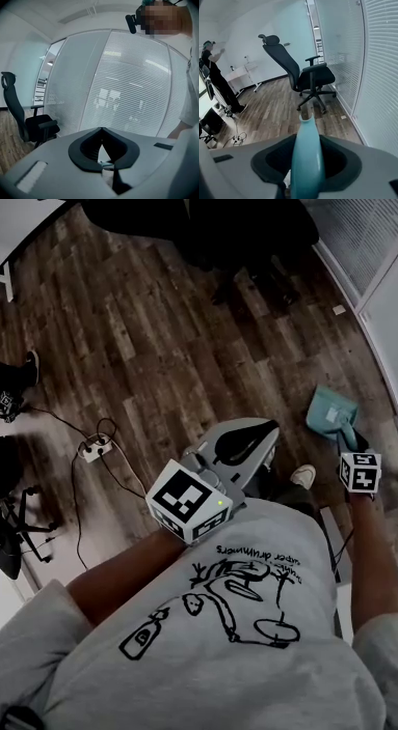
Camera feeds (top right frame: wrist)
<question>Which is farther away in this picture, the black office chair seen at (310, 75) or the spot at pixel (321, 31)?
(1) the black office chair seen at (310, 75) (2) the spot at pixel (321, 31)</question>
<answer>(2) the spot at pixel (321, 31)</answer>
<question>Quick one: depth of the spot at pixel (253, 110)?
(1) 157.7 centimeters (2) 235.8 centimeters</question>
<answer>(1) 157.7 centimeters</answer>
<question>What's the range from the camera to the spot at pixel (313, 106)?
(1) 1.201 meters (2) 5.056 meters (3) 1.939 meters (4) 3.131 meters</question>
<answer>(1) 1.201 meters</answer>
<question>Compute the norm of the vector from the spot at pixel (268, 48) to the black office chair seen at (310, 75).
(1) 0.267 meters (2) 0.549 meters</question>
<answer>(2) 0.549 meters</answer>
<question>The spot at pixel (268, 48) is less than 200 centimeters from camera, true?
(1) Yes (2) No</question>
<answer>(1) Yes</answer>
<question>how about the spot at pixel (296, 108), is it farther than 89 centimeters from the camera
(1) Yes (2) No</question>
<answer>(1) Yes</answer>
